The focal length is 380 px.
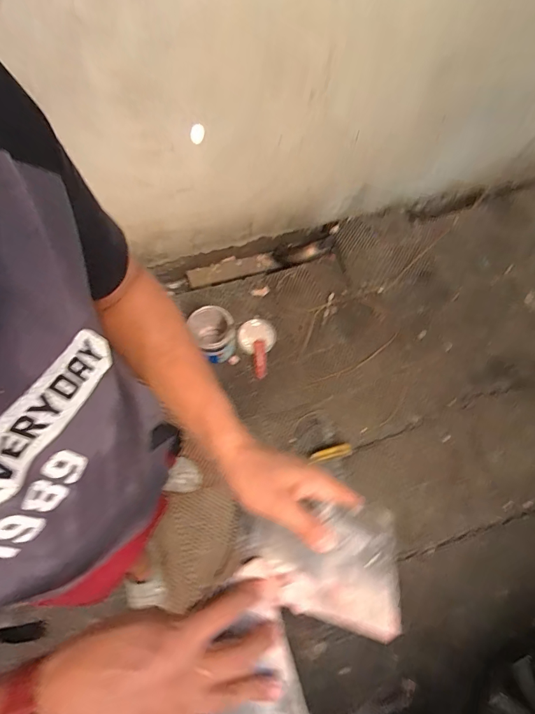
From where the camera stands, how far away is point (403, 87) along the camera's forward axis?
1300mm

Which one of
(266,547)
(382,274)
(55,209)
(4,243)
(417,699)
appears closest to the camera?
(4,243)

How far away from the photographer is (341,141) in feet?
4.679

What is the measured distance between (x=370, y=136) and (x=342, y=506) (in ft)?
4.913

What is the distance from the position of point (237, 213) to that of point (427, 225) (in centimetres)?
86.1

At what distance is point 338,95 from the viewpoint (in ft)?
4.087

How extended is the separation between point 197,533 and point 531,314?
6.029ft

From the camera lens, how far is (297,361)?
1.597 m

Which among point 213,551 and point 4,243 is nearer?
point 4,243

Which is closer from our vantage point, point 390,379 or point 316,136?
point 316,136

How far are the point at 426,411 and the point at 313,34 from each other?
52.34 inches

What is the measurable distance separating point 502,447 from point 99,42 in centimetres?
178.3

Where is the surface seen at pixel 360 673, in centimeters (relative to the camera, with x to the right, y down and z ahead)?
(31.8, 107.9, 130.4)

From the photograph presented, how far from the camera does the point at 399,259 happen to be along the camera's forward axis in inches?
67.53

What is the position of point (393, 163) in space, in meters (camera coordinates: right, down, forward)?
(0.518, -0.793, 1.567)

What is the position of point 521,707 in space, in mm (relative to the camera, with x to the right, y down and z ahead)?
(742, 1024, 1116)

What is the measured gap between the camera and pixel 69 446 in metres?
0.318

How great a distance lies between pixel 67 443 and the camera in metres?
0.317

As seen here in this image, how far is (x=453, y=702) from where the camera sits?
1.210m

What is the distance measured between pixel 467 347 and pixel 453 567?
34.14 inches

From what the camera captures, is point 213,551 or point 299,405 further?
point 299,405

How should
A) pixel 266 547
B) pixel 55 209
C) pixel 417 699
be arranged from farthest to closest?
pixel 417 699, pixel 266 547, pixel 55 209

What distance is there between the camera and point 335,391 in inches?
61.41
